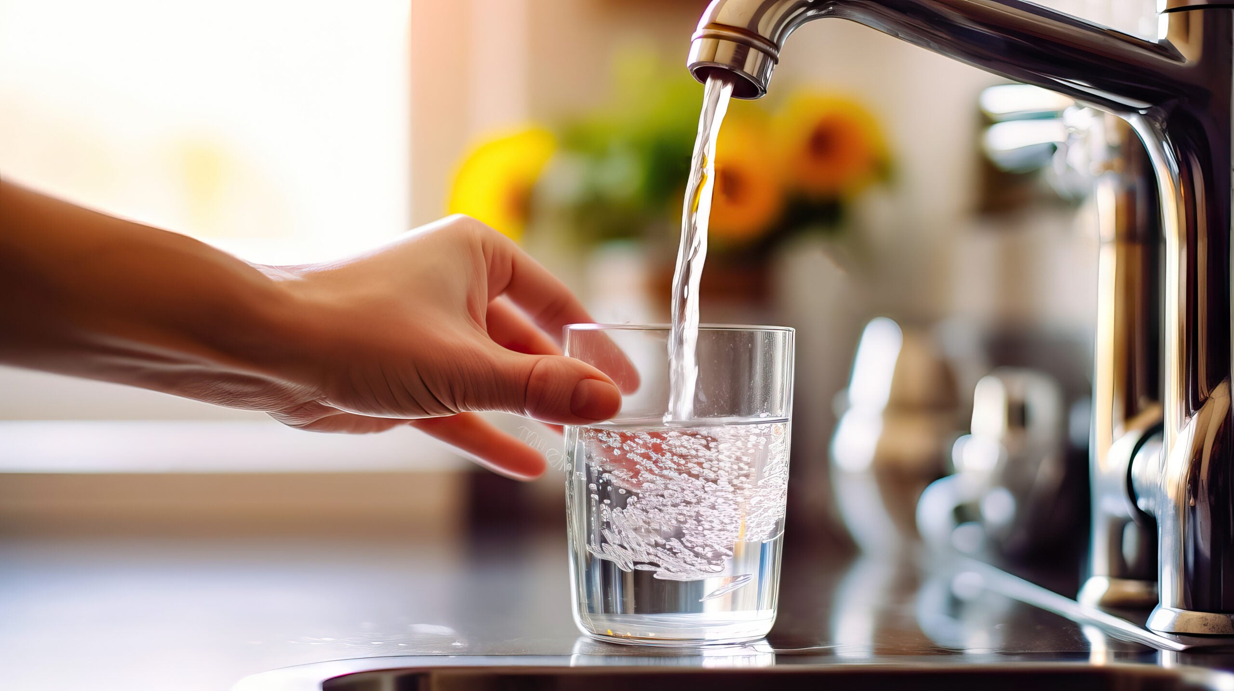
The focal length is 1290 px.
Input: Find the distance between the clear glass tumbler and the camera. [millimetres]
Output: approximately 408 mm
Input: How far from the camera would you say the spot at pixel (757, 573) is? [millimetres]
Output: approximately 422 mm
Input: Where along the depth axis is the spot at pixel (366, 294), counting from the camera? [millimetres]
Output: approximately 407 mm
Input: How far away does the spot at pixel (14, 336) sit from the point where this was shot? [millimetres]
Output: approximately 369 mm
Input: Estimate how far from the lens the spot at pixel (1173, 18) is. [millimetres]
Output: approximately 424 mm
